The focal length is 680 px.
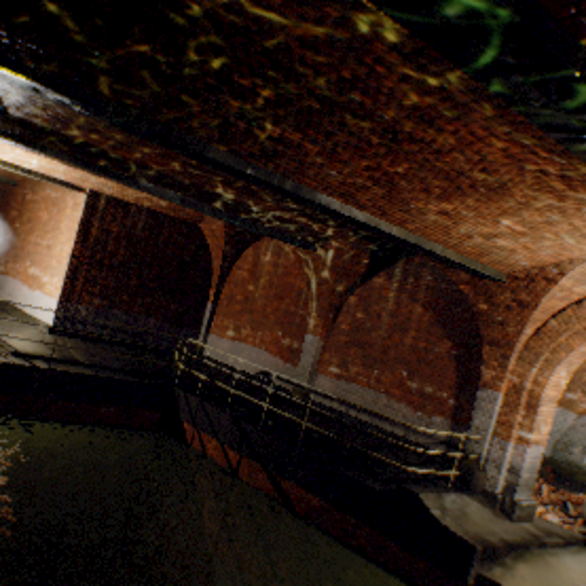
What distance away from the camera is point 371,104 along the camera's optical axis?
20.4 ft

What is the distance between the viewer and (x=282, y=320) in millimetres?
18583

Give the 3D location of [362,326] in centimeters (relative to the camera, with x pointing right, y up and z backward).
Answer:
(162, -82, -1661)

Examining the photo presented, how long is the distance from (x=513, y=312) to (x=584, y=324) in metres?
1.24

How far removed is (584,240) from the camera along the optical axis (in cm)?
983

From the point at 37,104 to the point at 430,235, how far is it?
6399 millimetres

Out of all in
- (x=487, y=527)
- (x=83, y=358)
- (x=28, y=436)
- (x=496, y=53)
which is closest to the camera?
(x=496, y=53)

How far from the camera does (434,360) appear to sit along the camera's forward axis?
49.3 feet

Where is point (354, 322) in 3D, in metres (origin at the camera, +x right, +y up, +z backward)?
(1.43, -0.73, -16.81)

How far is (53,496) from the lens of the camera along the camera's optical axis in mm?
15776

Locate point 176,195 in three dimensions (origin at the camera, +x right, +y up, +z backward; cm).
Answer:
(-242, 198, -1364)

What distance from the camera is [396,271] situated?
16.2 m

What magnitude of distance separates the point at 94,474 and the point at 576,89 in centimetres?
1533

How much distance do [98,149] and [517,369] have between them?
891 cm

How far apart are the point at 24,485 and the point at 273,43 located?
43.6ft

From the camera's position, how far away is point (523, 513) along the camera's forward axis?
1343cm

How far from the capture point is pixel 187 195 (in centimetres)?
1371

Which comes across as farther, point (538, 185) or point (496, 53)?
point (538, 185)

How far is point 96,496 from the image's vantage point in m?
16.6

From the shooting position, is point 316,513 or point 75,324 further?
point 75,324

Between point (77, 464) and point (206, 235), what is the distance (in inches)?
301

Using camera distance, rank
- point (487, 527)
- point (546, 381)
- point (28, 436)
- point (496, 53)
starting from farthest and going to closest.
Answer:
point (28, 436)
point (546, 381)
point (487, 527)
point (496, 53)

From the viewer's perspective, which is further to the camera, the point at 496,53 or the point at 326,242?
the point at 326,242
